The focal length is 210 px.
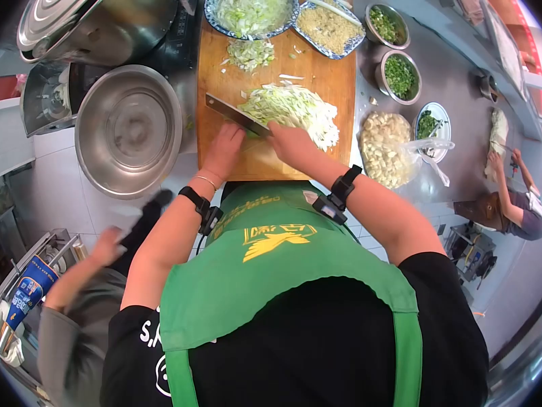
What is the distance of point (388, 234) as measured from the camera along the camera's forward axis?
30.3cm

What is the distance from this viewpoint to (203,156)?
506mm

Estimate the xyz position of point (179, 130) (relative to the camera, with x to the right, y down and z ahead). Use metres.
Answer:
(-0.207, -0.165, 0.419)

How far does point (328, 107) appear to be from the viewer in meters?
0.505

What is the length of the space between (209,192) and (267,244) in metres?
0.252

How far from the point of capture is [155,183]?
466 mm

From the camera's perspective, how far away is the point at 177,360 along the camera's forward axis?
0.386 ft

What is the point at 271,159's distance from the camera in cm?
55.6

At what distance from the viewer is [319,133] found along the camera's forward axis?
53.0cm

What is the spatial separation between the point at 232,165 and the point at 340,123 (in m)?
0.324

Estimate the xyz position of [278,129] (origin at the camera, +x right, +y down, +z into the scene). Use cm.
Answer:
(1.5, -15.5, 41.9)

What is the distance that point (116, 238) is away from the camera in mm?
592

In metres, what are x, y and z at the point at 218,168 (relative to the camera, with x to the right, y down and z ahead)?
(-0.118, -0.079, 0.455)

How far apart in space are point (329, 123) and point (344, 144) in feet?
0.263

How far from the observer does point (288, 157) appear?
1.359 feet
